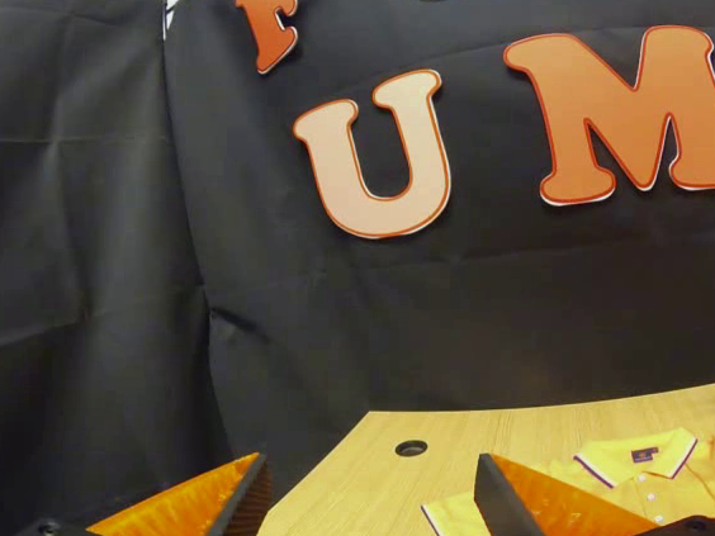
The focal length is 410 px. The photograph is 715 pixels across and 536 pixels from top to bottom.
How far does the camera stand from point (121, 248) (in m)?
0.775

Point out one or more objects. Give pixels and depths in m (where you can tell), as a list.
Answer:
- shirt (699, 488)
- tabletop (412, 447): 0.631 m

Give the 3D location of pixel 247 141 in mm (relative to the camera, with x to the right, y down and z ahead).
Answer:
(-237, -313, 817)

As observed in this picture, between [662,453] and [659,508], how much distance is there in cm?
12.9

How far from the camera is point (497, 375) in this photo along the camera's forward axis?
700mm

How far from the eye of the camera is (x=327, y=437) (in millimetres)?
837

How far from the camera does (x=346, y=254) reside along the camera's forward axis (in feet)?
2.542

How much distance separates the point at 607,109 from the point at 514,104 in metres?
0.160

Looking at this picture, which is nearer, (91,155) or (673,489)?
(673,489)

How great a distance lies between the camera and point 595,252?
1.924 ft

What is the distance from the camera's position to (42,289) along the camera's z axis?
64.2 cm

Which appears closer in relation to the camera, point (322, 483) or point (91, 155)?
point (322, 483)

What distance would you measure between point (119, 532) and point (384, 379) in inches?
29.71

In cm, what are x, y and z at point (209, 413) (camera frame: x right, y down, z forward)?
(-34.1, 37.4, 83.0)

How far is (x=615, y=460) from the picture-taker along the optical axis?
0.424 metres

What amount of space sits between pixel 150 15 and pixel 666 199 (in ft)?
4.659

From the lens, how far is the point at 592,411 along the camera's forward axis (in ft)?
1.947

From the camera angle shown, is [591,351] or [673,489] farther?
[591,351]
